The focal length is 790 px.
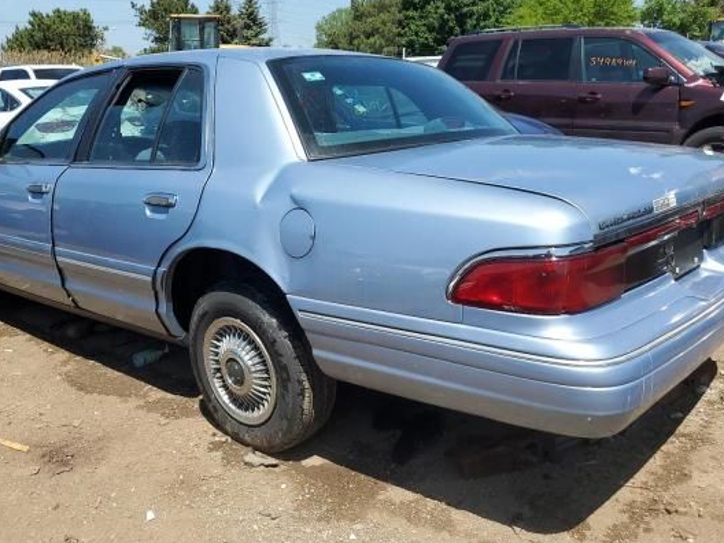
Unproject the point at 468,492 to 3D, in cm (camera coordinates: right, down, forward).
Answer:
(42, 87, 309)

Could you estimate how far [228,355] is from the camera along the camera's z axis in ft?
11.0

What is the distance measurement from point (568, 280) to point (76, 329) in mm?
3544

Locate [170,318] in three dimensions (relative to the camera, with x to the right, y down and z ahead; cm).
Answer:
(-88, 22, 359)

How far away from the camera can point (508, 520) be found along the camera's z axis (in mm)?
2907

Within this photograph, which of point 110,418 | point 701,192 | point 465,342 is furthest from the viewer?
point 110,418

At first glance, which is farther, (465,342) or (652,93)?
(652,93)

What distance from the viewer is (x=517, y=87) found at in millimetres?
9162

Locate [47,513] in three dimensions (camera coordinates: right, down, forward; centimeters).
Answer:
(-122, 94, 302)

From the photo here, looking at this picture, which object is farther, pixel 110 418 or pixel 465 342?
pixel 110 418

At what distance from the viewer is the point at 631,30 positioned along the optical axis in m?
8.57

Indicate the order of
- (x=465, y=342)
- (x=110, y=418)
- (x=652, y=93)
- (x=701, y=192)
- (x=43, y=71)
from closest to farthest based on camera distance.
(x=465, y=342), (x=701, y=192), (x=110, y=418), (x=652, y=93), (x=43, y=71)

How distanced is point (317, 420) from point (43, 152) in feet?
7.61

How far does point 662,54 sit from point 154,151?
257 inches

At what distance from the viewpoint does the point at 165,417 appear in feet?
12.6

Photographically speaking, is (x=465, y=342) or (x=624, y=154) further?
(x=624, y=154)

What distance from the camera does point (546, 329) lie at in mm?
2410

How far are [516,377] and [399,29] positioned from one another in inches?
2839

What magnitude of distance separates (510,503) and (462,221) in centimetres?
118

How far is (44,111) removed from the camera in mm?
4455

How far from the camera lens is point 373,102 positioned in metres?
3.57

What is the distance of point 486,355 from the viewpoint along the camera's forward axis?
2486 millimetres

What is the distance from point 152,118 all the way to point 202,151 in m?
0.53
